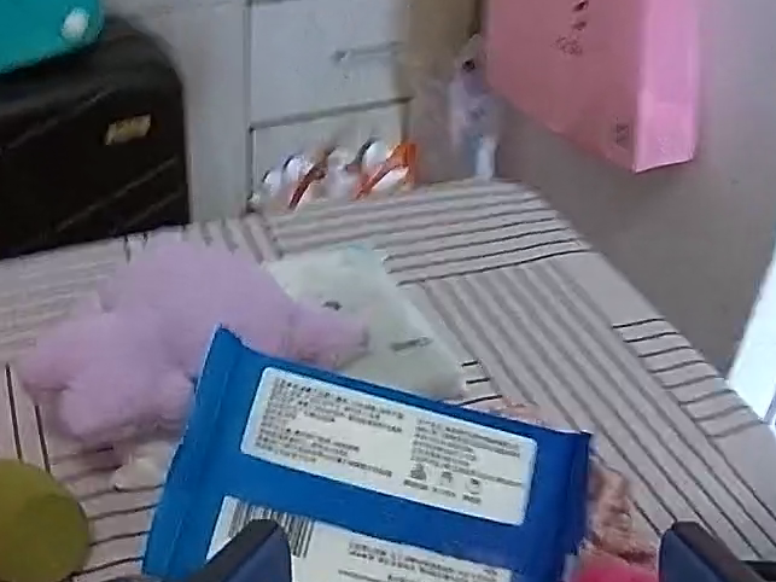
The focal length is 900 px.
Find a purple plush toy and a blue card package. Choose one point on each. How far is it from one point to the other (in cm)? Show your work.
Purple plush toy: at (117, 366), depth ≈ 28.1 cm
Blue card package: at (433, 524), depth ≈ 26.8 cm
Difference in the image plane ≈ 11.5 cm
Depth difference = 28.1 − 26.8 = 1.3 cm
Straight-line distance = √(difference in the image plane² + depth difference²) = √(11.5² + 1.3²) = 11.6 cm
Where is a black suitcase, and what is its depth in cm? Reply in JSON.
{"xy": [71, 149], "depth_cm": 83.9}
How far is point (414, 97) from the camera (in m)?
1.255
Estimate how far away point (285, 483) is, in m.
0.263
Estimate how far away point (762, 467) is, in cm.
35.4
